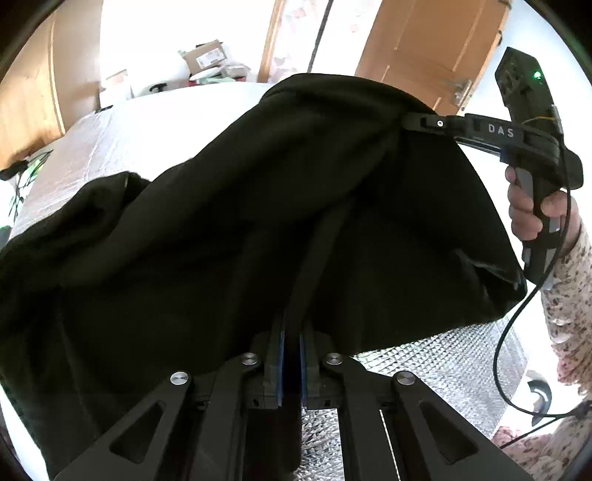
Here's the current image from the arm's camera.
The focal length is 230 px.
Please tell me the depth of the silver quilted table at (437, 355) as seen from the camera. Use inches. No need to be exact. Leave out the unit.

6

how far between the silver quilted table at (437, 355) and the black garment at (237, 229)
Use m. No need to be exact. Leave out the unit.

0.19

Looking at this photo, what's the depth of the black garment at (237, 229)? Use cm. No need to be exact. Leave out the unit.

14

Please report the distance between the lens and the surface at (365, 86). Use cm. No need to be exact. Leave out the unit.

12

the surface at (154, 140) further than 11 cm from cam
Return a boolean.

true

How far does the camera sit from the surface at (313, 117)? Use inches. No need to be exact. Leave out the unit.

5

